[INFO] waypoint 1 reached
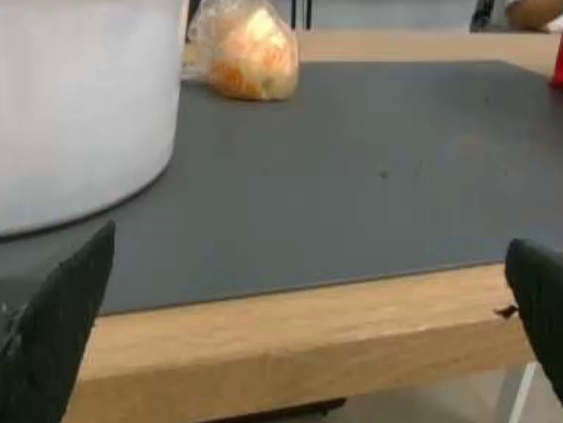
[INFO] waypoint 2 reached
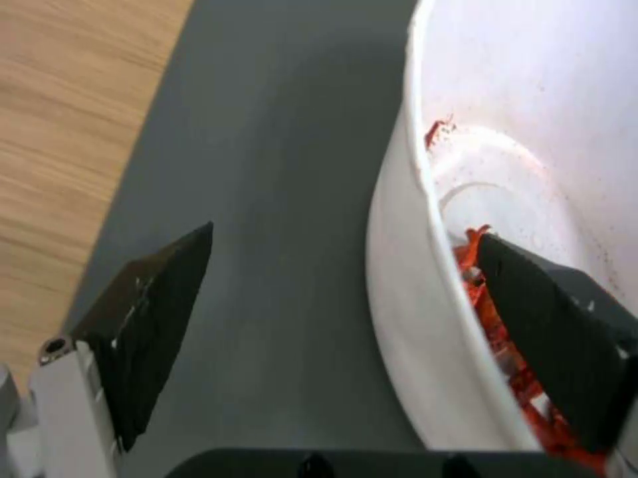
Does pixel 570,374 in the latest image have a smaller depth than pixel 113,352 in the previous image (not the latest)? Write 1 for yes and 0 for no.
1
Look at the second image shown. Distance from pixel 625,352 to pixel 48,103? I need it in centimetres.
Roughly 27.1 centimeters.
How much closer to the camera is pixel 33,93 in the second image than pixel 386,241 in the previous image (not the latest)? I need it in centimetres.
7.8 centimeters.
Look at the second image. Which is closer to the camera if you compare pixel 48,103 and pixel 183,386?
Pixel 183,386.
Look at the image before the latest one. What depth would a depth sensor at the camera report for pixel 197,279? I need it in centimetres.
Roughly 23.4 centimeters.
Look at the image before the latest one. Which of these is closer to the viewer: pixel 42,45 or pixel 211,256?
Pixel 42,45.
